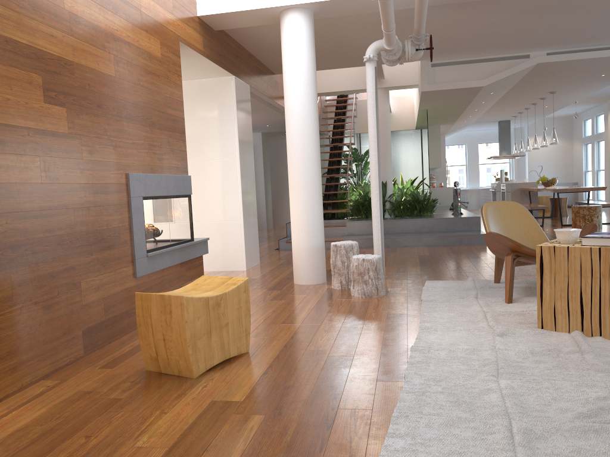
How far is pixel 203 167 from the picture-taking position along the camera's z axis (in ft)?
20.6

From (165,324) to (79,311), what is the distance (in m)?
0.74

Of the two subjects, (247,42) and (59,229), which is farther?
(247,42)

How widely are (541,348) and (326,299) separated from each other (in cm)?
190

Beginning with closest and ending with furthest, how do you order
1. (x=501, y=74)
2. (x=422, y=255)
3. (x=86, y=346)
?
(x=86, y=346) → (x=422, y=255) → (x=501, y=74)

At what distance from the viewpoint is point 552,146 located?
1616 cm

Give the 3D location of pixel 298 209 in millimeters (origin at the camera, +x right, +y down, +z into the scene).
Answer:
(-60, -181, 5086)

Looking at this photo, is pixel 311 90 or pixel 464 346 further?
pixel 311 90

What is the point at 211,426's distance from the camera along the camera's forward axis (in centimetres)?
210

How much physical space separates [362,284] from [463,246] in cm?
358

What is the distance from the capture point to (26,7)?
274cm

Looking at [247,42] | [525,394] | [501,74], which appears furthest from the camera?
[501,74]

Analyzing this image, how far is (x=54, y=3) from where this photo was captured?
2.96m

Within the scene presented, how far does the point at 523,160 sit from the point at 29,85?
16.4 meters

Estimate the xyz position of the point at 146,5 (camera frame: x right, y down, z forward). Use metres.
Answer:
(-1.21, -1.70, 4.03)

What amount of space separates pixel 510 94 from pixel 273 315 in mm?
8074

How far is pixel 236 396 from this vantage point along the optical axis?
94.6 inches

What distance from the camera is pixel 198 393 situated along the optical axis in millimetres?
2454

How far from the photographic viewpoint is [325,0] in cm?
481

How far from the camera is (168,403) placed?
2352 millimetres

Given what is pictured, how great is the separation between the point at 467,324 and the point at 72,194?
255cm

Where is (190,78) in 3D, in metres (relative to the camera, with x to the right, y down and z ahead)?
(-1.33, -1.74, 6.13)
